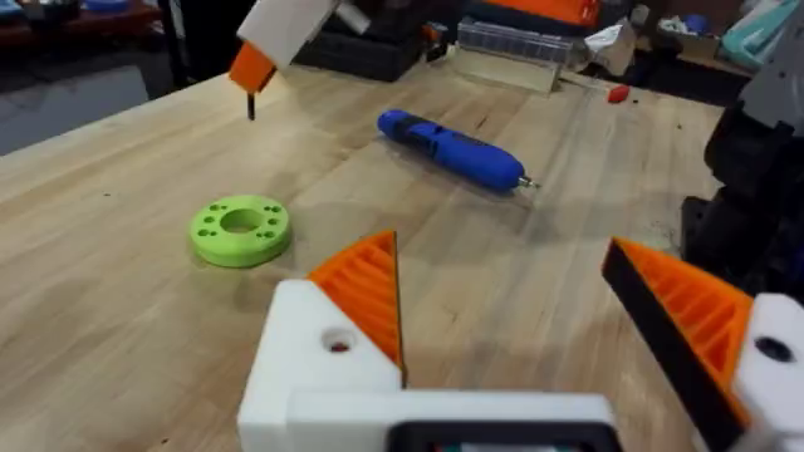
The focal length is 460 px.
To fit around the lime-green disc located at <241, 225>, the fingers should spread 0.087 m.
